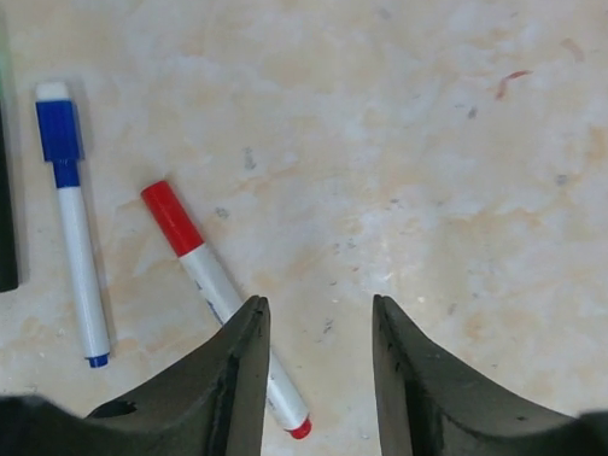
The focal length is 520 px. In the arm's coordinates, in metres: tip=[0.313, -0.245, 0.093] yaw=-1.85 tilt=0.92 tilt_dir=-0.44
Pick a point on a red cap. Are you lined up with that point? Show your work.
Red cap: pixel (182, 235)
Spot straight below the gripper: (283, 292)
Gap right in the image: about -0.042 m
Gap up in the image: about 0.024 m
Image right, in the arm's axes = (cos(yaw), sin(yaw)) = (cos(-1.85), sin(-1.85)) = (-0.276, -0.961)
Image up, in the arm's axes = (-sin(yaw), cos(yaw)) = (0.961, -0.276)
Move = gap right * image right + gap up * image up = -0.042 * (-0.276, -0.961) + 0.024 * (0.961, -0.276) = (0.035, 0.034) m
Target = tip + move = (0.313, -0.245) + (0.035, 0.034) = (0.348, -0.211) m
Length of the move = sqrt(0.035^2 + 0.034^2) = 0.049 m
Lined up (within 0.02 m)? 0.049 >= 0.02, so no
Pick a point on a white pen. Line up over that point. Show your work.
White pen: pixel (54, 106)
Spot straight below the gripper: (283, 292)
Gap right in the image: about -0.089 m
Gap up in the image: about 0.072 m
Image right, in the arm's axes = (cos(yaw), sin(yaw)) = (cos(-1.85), sin(-1.85)) = (-0.276, -0.961)
Image up, in the arm's axes = (-sin(yaw), cos(yaw)) = (0.961, -0.276)
Move = gap right * image right + gap up * image up = -0.089 * (-0.276, -0.961) + 0.072 * (0.961, -0.276) = (0.094, 0.066) m
Target = tip + move = (0.313, -0.245) + (0.094, 0.066) = (0.407, -0.179) m
Length of the move = sqrt(0.094^2 + 0.066^2) = 0.115 m
Lined up before the move (within 0.02 m)? 0.115 >= 0.02, so no
